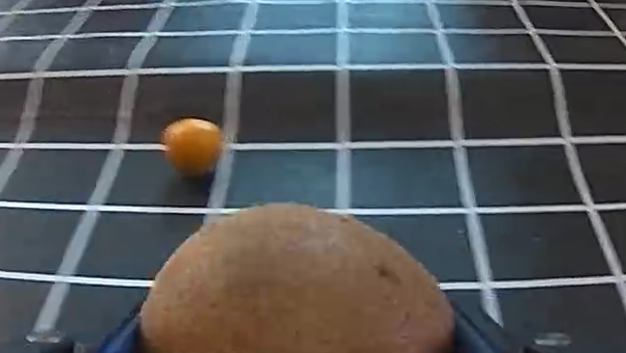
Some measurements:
Input: If the brown kiwi @ (298, 336) slid steadily leftward across the picture while the small orange fruit @ (192, 145) stayed put, would their side-to-side gap shrink at first?
Output: Yes.
Input: Which side of the small orange fruit @ (192, 145) needs a block so the brown kiwi @ (298, 336) can't slide sideways into it, left or right, from the camera's view?
Output: Right.
Input: If a scanner read this picture from top to bottom, which of the small orange fruit @ (192, 145) or the brown kiwi @ (298, 336) would get scanned last?
Output: The brown kiwi.
Input: With one ping from a sonar on the camera, would it pick up the echo off the brown kiwi @ (298, 336) before the one off the small orange fruit @ (192, 145)?
Output: Yes.
